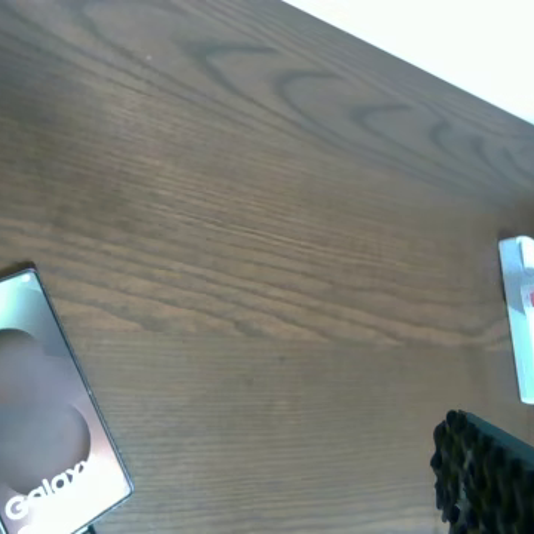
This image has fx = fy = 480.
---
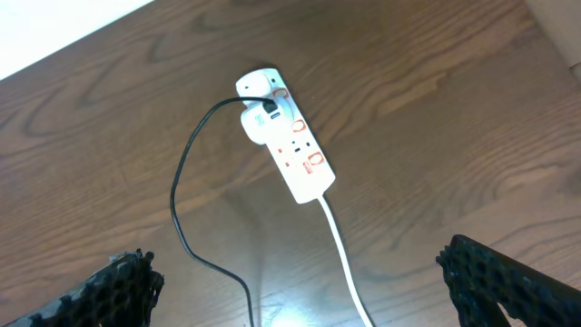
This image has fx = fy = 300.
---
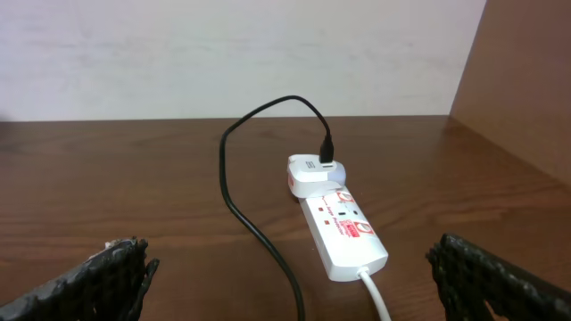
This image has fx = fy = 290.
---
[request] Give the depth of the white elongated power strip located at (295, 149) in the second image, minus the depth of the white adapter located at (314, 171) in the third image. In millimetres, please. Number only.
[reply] 72
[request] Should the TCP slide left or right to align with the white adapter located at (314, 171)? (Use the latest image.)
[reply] right
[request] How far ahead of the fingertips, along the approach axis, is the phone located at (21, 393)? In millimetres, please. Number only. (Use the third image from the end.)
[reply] 158
